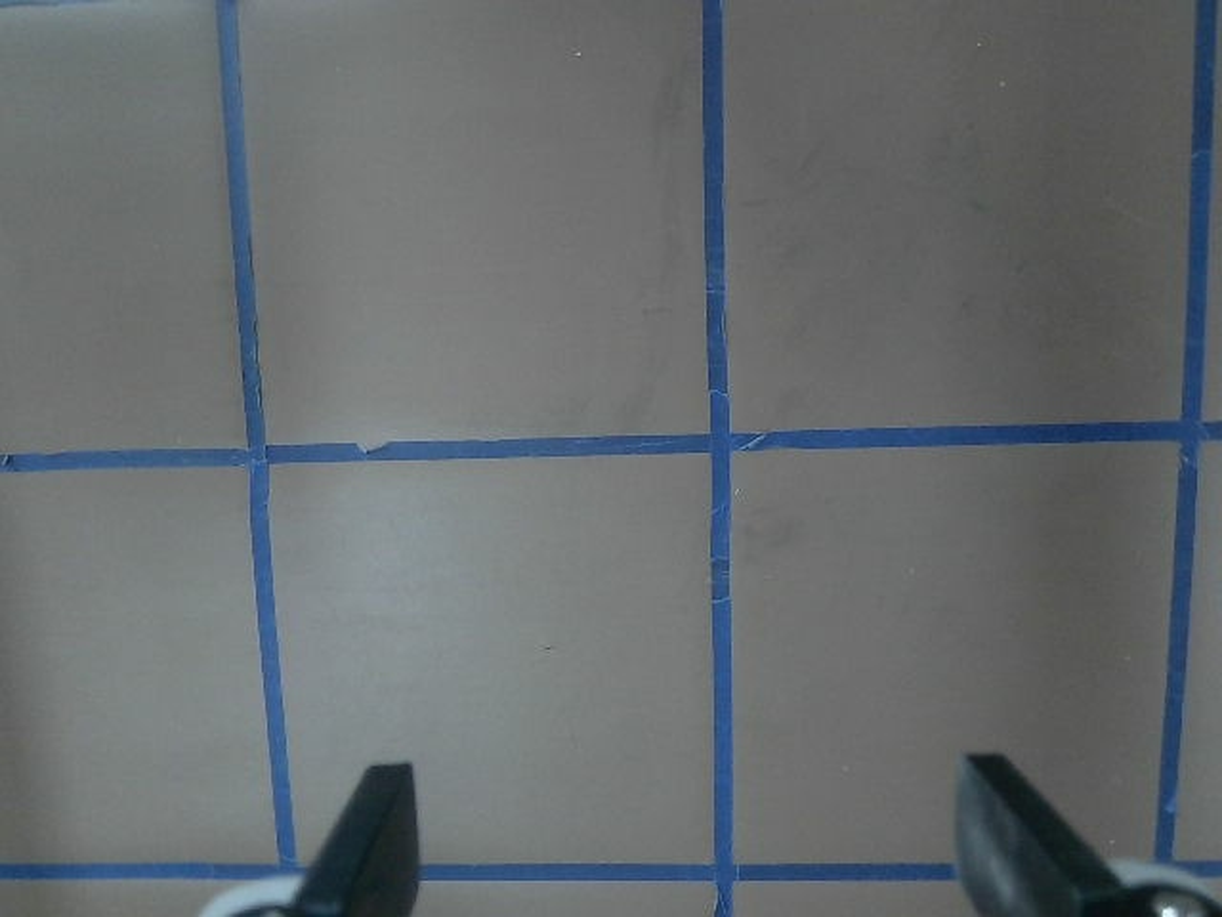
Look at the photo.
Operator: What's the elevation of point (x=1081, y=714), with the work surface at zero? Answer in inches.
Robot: 0.0 inches
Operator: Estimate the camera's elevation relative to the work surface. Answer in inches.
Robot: 18.0 inches
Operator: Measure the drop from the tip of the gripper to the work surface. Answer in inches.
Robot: 12.0 inches
